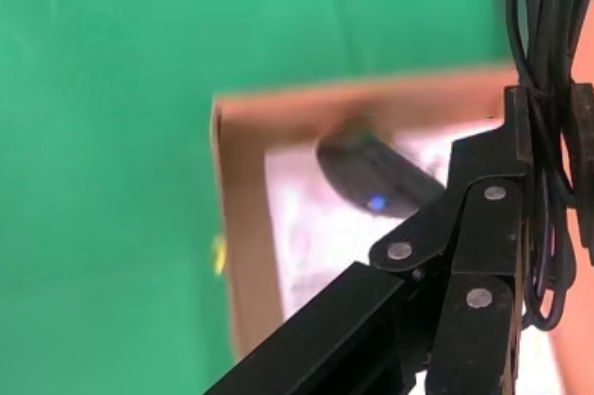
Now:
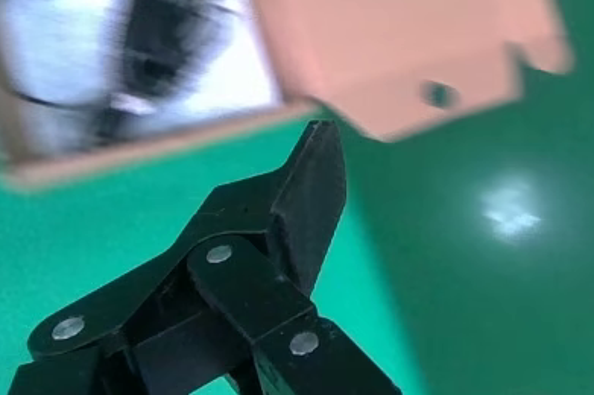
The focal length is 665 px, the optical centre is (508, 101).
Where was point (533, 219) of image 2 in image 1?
out of view
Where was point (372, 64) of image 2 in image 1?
out of view
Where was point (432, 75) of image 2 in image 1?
out of view
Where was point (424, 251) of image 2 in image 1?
out of view
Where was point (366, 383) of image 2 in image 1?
on the gripper
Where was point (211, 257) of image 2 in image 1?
on the gripper
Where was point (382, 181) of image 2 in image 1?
out of view
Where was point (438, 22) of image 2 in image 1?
out of view
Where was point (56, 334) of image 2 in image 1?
on the gripper
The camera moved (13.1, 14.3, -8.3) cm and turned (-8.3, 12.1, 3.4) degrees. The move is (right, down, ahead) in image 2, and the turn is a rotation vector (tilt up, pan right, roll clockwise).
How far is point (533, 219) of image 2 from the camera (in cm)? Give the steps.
Same point in image 1: out of view, so can't triangulate
Estimated depth ≈ 60.4 cm
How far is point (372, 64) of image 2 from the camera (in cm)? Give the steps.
Same point in image 1: out of view, so can't triangulate
Estimated depth ≈ 48.8 cm
